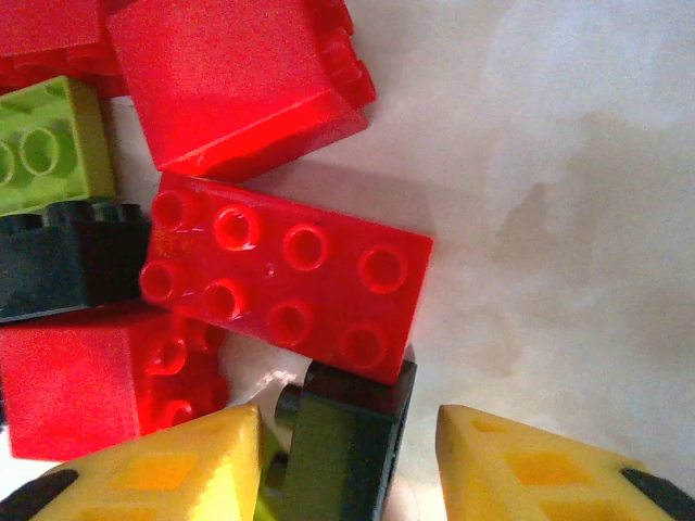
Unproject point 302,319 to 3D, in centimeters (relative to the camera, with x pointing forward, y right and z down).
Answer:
(8.7, -0.9, 1.1)

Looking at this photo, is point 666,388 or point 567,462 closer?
point 567,462

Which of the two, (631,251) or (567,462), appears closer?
(567,462)

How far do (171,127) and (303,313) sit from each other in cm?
4.4

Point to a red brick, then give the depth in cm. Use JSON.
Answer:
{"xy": [288, 277], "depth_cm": 8.7}

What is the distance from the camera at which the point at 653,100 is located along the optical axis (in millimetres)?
87

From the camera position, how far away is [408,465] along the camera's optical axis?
0.11m

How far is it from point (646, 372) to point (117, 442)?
11.6 centimetres

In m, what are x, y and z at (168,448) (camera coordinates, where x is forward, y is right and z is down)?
(0.071, -0.030, 0.031)

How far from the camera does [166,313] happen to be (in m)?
0.10

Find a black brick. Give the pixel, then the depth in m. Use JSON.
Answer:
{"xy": [326, 461], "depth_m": 0.080}

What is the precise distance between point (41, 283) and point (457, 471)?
0.309ft

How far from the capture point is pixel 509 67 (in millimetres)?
94

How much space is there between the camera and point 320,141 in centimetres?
9.9

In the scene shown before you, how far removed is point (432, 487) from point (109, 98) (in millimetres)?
137

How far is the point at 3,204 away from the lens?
4.73 inches

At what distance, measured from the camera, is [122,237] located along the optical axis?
0.334 feet

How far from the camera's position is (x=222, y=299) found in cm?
9.2
